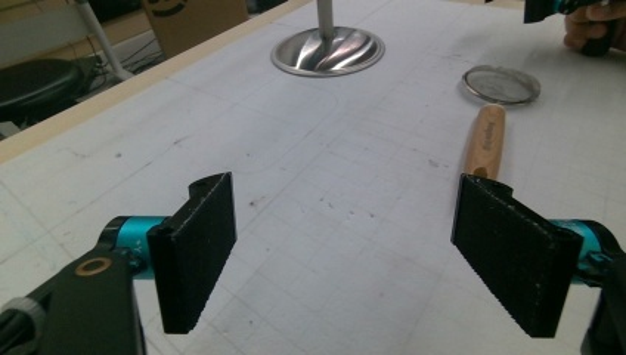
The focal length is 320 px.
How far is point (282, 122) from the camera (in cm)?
31.8
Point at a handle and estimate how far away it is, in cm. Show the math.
Location: (486, 141)
Edges: (468, 136), (502, 143)
Size in the image = √((502 - 468)² + (143 - 136)²) = 35 px
True size ≈ 2.6 cm
Depth = focal length · true size / size in the image = 320 · 2.6 / 35 = 23.8 cm
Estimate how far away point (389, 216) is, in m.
0.226
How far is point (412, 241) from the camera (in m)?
0.210
